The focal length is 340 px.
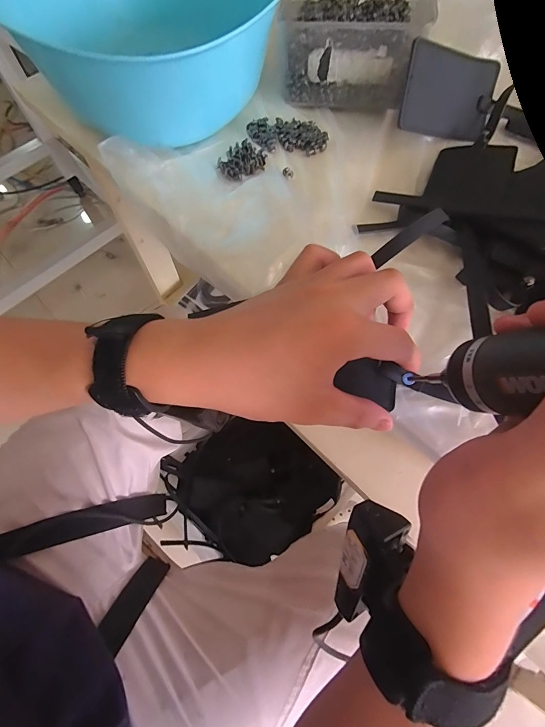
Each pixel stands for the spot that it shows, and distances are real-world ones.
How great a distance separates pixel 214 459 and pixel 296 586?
1.298ft

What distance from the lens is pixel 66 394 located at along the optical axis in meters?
0.21

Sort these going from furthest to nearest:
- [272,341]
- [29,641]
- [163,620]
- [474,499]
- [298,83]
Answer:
[163,620] > [298,83] > [29,641] > [272,341] > [474,499]

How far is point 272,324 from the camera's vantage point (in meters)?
0.18

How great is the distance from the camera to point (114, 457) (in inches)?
17.02

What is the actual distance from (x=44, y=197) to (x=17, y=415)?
1382 millimetres

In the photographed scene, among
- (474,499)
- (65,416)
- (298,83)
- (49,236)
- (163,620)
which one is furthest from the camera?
(49,236)

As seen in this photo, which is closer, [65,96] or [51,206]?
[65,96]

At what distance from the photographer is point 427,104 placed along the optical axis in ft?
1.00

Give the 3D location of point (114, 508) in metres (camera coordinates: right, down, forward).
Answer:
(-0.193, 0.177, 0.421)

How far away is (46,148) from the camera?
3.723 ft

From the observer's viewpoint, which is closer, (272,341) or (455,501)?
(455,501)

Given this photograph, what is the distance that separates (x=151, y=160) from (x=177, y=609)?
455mm

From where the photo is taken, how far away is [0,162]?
107.0 cm

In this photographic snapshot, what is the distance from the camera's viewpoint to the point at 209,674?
33.5 cm

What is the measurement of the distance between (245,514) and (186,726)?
0.38 meters

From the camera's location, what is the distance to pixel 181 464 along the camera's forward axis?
2.493 feet

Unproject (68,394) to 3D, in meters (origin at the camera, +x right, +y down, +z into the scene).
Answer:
(-0.124, 0.019, 0.209)

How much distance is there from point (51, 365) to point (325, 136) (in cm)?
30.3

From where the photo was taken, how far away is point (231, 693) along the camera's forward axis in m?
0.33

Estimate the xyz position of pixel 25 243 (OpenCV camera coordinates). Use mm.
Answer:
(-881, -429, 1229)

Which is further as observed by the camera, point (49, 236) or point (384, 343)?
point (49, 236)

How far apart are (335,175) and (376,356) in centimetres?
19.9
